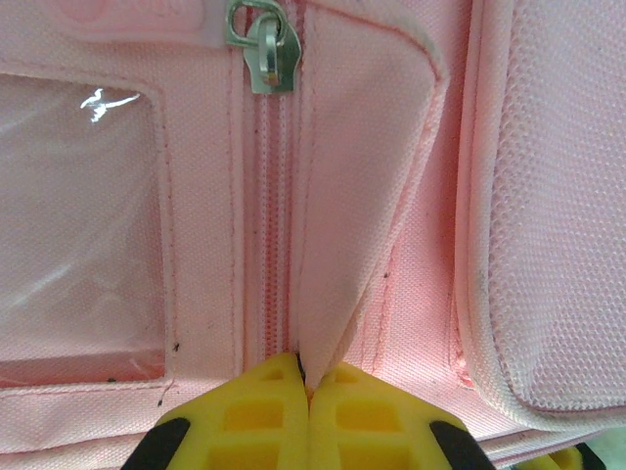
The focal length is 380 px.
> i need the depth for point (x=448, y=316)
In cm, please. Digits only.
10.7
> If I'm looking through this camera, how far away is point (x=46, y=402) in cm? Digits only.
9.3
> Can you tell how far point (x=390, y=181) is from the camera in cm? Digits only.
7.5
